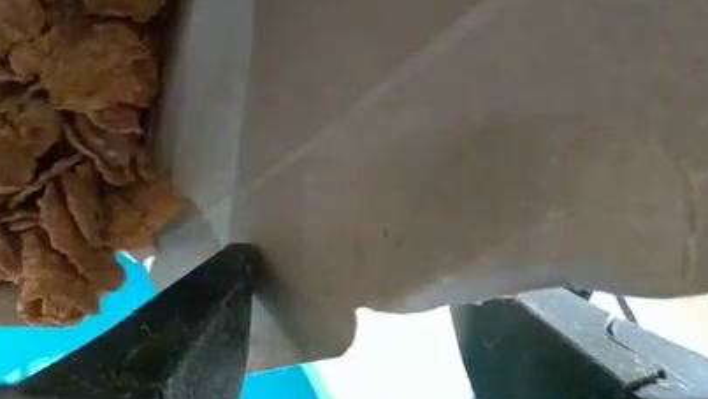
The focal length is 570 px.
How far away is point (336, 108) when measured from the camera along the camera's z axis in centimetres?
8.1

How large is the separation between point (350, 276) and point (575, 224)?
36 mm

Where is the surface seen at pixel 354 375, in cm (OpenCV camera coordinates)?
(-0.1, 9.3, 30.8)

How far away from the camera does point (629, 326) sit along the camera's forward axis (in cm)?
7.5

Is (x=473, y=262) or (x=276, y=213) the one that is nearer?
(x=473, y=262)

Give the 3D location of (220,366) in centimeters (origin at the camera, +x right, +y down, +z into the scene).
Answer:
(-1.9, 2.4, 8.1)

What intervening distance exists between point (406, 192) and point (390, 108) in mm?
12

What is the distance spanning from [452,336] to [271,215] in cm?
30.9

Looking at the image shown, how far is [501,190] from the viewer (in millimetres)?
70

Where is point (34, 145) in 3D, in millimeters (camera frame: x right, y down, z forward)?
(-58, -10, 98)

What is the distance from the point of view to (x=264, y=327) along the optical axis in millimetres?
107

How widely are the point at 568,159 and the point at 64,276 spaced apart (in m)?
0.09

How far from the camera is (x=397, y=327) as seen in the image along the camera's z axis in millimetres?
360

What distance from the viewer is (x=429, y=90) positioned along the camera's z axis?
0.236 feet

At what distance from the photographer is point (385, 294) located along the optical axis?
8.6 centimetres

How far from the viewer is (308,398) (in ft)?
0.64

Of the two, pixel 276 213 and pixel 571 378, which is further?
pixel 276 213

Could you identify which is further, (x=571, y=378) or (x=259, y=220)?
(x=259, y=220)

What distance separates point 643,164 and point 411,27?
0.099 feet

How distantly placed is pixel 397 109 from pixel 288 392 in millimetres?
150

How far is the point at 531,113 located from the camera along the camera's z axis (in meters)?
0.07
